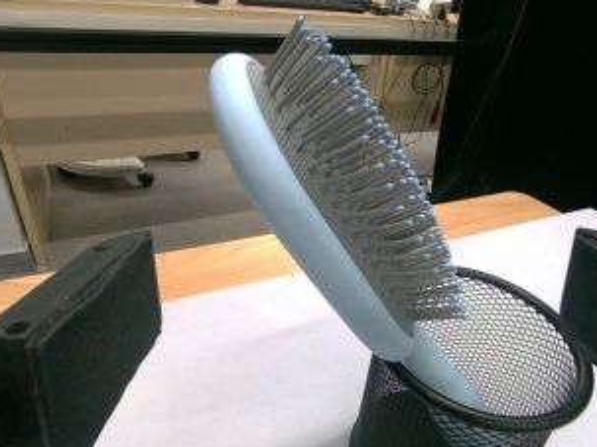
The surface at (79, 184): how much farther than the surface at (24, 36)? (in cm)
100.9 centimetres

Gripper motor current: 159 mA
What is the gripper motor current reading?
159 mA

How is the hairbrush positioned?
Tilted, propped in a mesh holder

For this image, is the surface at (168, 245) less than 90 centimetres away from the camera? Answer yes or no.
no

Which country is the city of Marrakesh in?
Marrakesh is in Morocco.

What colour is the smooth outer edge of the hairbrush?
Light blue

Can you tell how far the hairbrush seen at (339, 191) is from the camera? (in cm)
11.5 centimetres

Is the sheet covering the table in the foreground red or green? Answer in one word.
White

